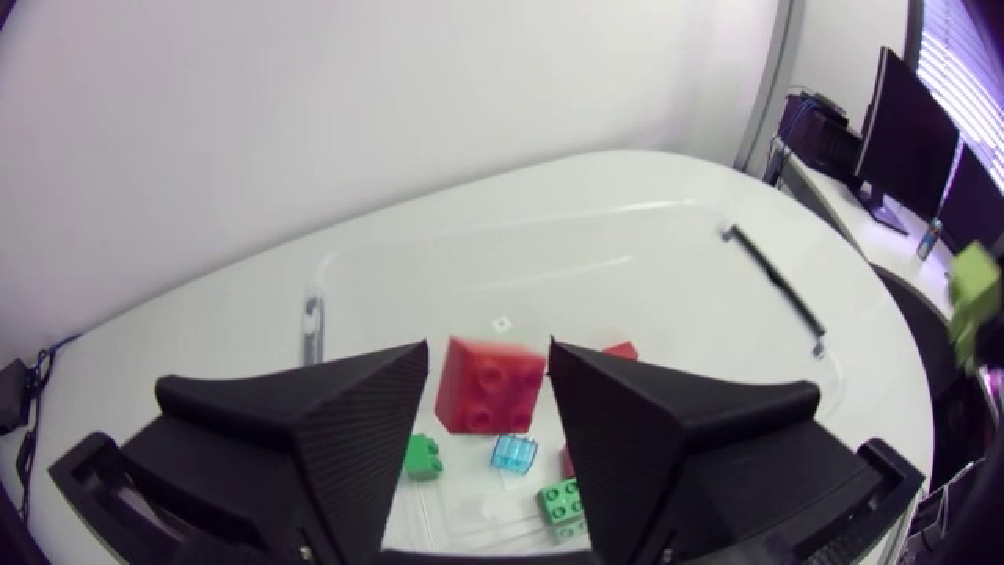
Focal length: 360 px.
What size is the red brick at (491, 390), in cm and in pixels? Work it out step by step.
True span ≈ 2.9 cm
Edge pixels: (440, 380), (536, 399)
Span in the image = √((536 − 440)² + (399 − 380)²) = 98 px
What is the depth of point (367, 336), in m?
0.35
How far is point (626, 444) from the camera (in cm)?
5.6
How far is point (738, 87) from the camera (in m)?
0.91
